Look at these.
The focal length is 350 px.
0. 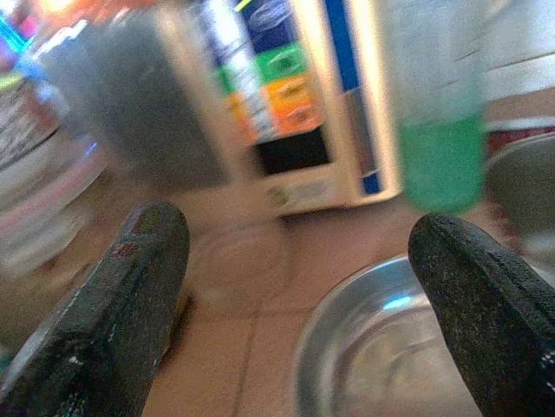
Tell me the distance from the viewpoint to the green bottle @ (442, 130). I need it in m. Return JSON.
{"result_m": 0.243}
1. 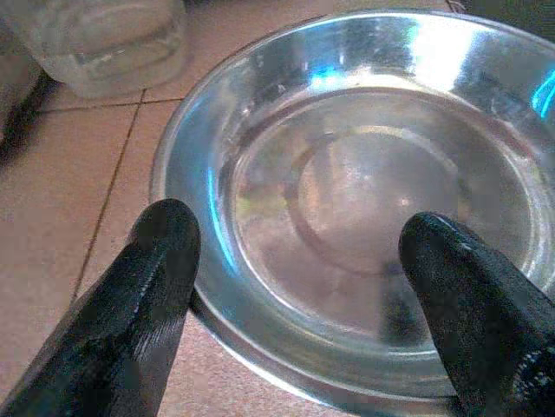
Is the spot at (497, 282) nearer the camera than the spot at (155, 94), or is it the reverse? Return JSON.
{"result": "spot at (497, 282)"}
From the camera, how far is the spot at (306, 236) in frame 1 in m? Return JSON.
{"result_m": 0.137}
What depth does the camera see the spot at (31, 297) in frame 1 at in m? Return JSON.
{"result_m": 0.147}
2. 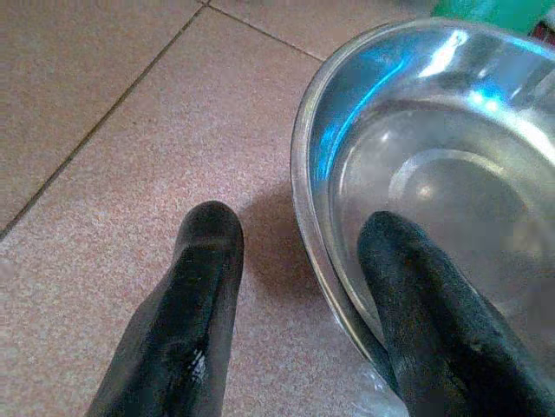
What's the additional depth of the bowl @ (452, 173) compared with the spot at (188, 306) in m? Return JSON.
{"result_m": 0.099}
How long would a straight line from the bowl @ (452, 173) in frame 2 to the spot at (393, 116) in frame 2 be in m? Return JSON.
{"result_m": 0.038}
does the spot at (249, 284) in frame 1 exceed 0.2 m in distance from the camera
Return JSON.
{"result": false}
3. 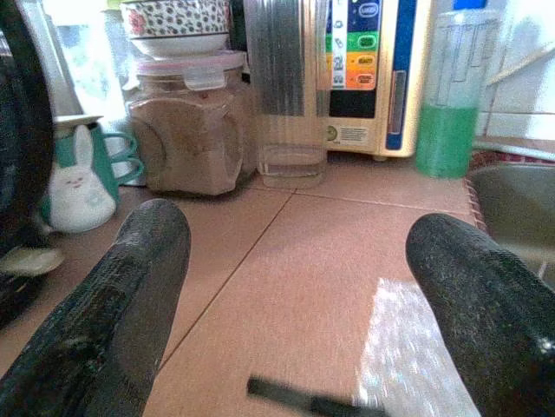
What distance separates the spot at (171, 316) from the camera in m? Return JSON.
{"result_m": 0.087}
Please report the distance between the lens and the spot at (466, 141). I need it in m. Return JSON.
{"result_m": 0.396}
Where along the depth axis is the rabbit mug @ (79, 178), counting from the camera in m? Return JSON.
{"result_m": 0.317}
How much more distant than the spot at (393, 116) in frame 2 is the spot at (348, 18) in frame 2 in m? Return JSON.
{"result_m": 0.046}
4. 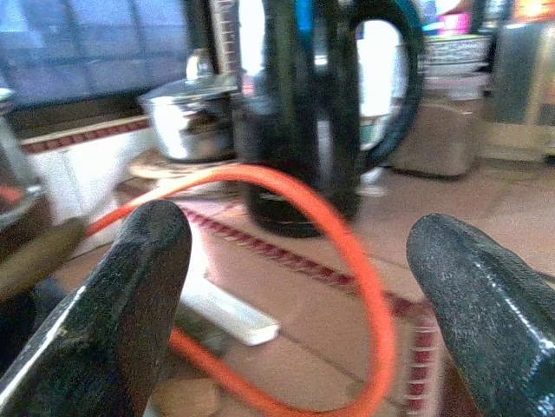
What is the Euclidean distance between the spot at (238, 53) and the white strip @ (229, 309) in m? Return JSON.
{"result_m": 0.298}
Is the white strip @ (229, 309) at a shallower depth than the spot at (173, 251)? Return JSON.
{"result": false}
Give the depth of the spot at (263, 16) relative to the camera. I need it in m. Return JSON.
{"result_m": 0.329}
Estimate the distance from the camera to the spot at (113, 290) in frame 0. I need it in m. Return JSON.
{"result_m": 0.064}
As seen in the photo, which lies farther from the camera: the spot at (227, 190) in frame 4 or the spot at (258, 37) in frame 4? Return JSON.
{"result": "spot at (227, 190) in frame 4"}
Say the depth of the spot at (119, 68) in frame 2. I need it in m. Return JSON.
{"result_m": 0.144}
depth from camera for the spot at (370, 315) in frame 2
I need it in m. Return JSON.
{"result_m": 0.095}
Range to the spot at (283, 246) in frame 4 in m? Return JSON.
{"result_m": 0.399}
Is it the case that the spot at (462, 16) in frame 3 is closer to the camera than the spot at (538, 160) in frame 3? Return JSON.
{"result": true}
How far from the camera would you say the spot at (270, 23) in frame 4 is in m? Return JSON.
{"result_m": 0.330}
